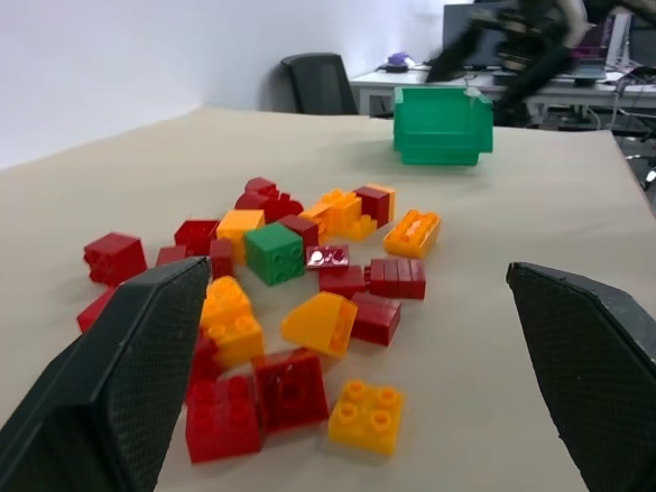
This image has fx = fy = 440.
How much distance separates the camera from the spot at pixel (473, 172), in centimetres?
Its depth is about 55.0 centimetres.
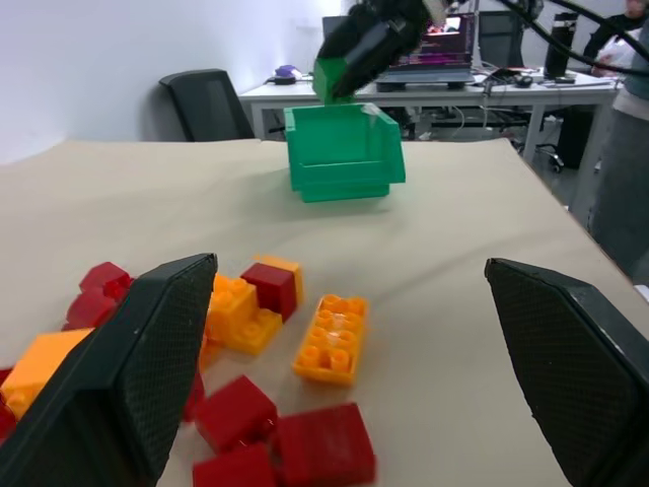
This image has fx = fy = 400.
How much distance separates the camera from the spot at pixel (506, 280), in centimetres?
Its depth is about 9.3 centimetres.
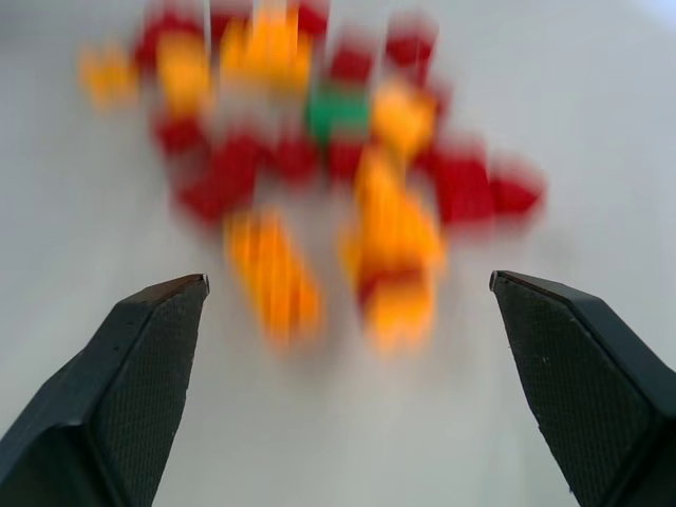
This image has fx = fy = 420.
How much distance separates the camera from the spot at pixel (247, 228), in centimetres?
Its depth is about 21.5 centimetres.
